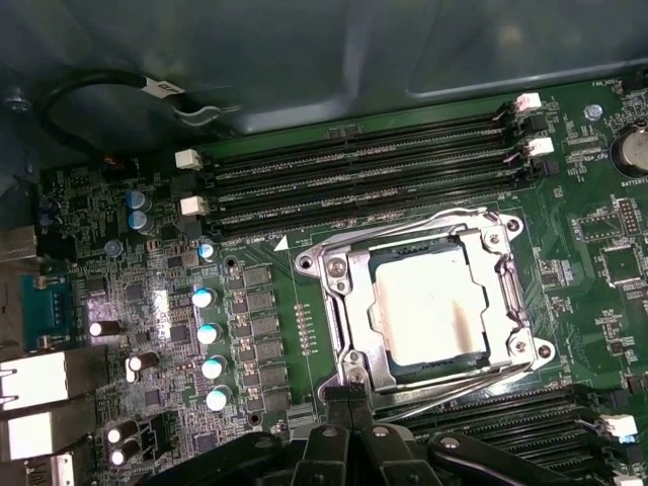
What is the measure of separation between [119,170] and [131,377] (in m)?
0.09

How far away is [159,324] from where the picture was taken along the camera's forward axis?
0.17 meters

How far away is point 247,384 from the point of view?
0.548 ft

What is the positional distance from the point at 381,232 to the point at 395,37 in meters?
0.08

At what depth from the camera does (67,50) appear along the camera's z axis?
4.60 inches

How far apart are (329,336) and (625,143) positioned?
0.524 feet

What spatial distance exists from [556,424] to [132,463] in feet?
0.57

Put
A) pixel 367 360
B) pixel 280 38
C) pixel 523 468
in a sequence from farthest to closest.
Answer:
pixel 367 360 → pixel 280 38 → pixel 523 468

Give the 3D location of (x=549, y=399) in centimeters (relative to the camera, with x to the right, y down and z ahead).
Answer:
(9.5, 6.4, 16.7)

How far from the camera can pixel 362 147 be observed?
0.597 ft

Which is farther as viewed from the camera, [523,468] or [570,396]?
[570,396]

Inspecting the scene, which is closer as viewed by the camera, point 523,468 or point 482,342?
point 523,468

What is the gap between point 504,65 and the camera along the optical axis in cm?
16.8

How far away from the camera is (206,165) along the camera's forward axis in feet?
0.55

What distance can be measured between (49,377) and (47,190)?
0.282 ft

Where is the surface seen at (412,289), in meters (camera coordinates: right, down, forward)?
(0.038, 0.017, 0.167)

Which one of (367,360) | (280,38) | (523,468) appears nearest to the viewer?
(523,468)

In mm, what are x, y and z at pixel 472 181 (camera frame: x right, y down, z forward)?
(67, -29, 180)

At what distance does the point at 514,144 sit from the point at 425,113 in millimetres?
42

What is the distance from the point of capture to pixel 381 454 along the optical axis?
0.304ft

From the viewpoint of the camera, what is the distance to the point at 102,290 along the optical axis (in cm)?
17.2

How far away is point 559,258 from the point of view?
0.18 m

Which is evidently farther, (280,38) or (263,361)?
(263,361)
